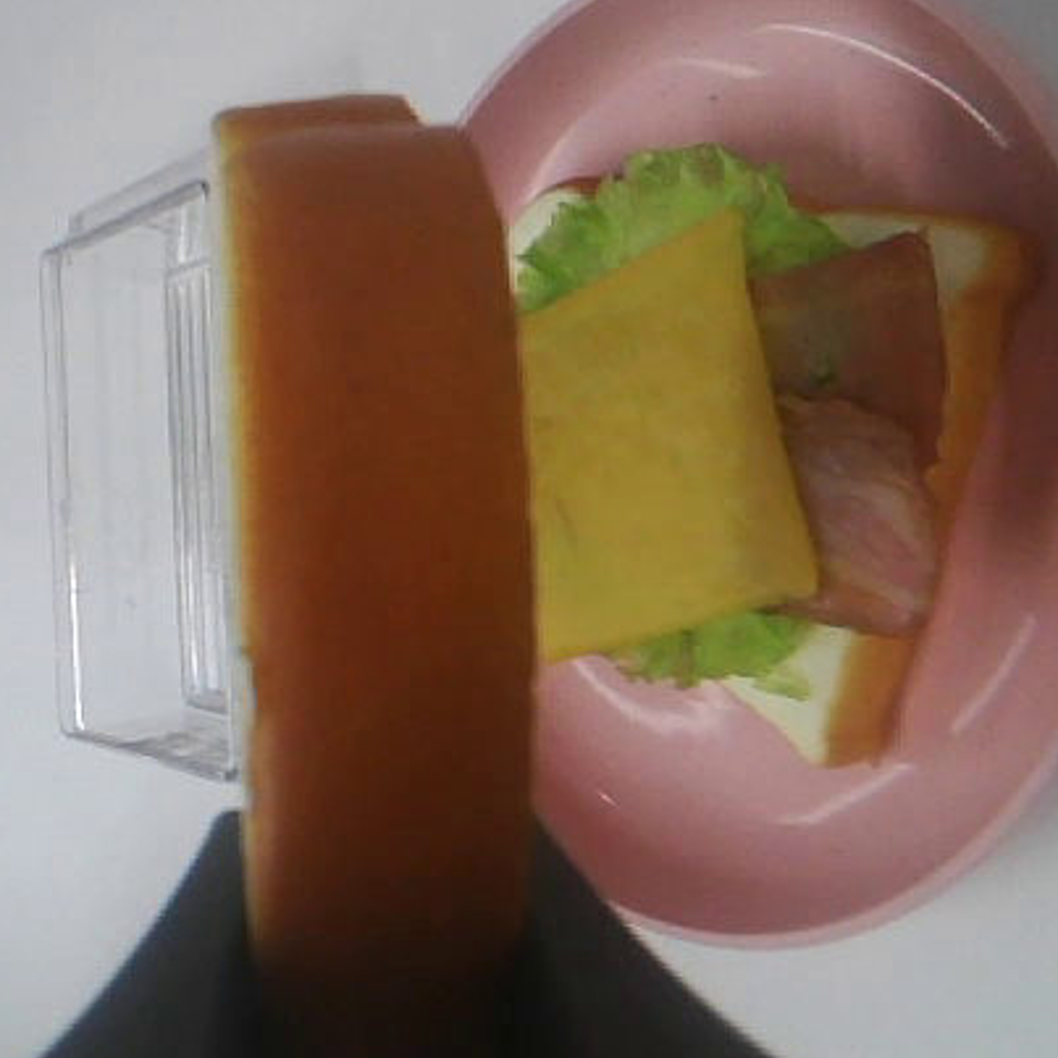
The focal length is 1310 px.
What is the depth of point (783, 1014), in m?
0.300
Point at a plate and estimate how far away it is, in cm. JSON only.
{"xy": [851, 80], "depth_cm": 26.9}
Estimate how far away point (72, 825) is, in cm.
62.0
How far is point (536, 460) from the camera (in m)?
0.303
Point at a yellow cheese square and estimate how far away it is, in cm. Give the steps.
Pixel: (670, 523)
Edge pixels: (606, 277), (682, 625)
Size in the image = sqrt((682 - 606)^2 + (625 - 277)^2) = 356 px
Physical size: about 7.8 cm
Distance = focal length * physical size / size in the image = 1310 * 7.8 / 356 = 28.7 cm
